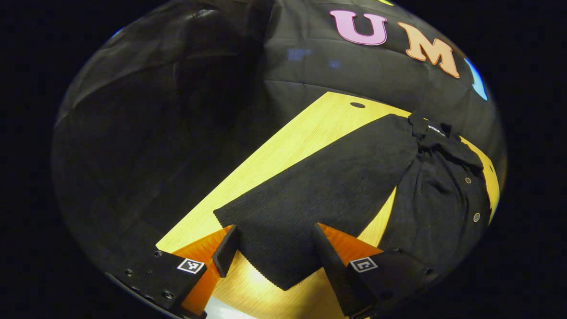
Along the optical axis, pixel (233, 130) is offset behind pixel (208, 175) by 10.5 cm.
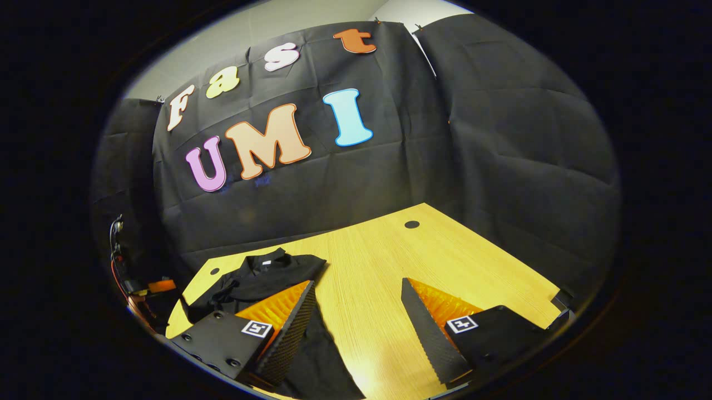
Along the optical axis, pixel (232, 154) is offset behind pixel (376, 326) by 40.6 cm.
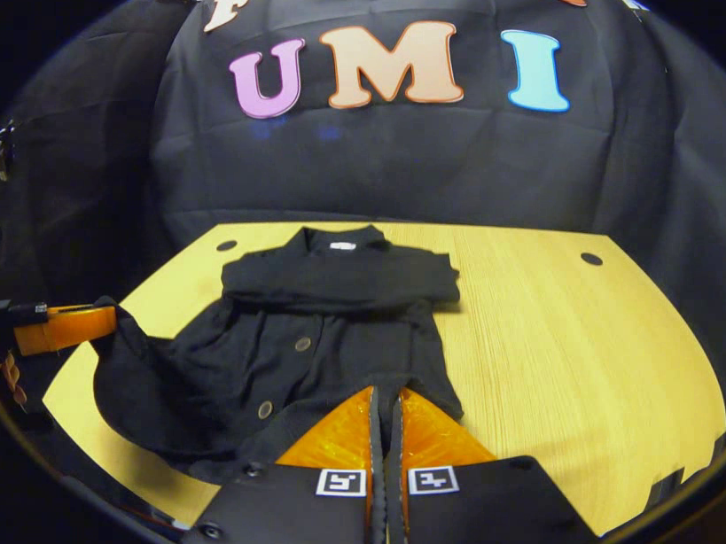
Along the optical axis, pixel (497, 456) is offset behind pixel (432, 477) by 11.6 cm.
